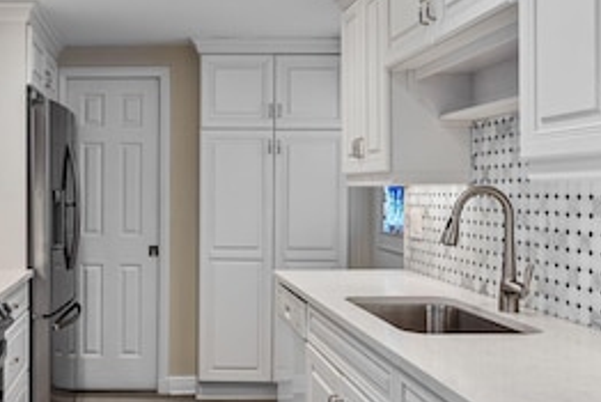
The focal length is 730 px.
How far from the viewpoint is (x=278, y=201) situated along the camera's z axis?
4.64m

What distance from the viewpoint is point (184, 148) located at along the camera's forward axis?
15.6 feet

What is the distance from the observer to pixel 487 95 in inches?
112

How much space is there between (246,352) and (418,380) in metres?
2.99

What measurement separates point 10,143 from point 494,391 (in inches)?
108

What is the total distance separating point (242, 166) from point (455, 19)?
2.46 meters

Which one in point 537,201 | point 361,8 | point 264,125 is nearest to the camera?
point 537,201

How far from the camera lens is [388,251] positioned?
14.9 feet

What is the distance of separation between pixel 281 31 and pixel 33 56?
4.90 ft

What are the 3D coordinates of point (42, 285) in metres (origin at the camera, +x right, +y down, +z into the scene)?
(-1.30, 0.43, 3.53)

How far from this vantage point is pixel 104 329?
467cm

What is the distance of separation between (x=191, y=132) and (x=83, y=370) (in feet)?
5.65

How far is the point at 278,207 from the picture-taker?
4.64 m

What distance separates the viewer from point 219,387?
465 cm

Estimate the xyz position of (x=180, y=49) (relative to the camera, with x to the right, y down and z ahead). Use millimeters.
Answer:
(-798, -994, 4714)

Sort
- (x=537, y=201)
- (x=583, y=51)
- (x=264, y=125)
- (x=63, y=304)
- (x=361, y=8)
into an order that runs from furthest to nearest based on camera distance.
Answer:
1. (x=264, y=125)
2. (x=63, y=304)
3. (x=361, y=8)
4. (x=537, y=201)
5. (x=583, y=51)

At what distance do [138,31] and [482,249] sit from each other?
241cm

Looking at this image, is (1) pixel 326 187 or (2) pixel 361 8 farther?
(1) pixel 326 187

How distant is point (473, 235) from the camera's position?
300cm

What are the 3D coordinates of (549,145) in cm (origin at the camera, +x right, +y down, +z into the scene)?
(56, -13, 183)

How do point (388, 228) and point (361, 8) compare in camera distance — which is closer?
point (361, 8)

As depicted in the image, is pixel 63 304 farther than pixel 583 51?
Yes

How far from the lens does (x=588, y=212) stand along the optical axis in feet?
7.31
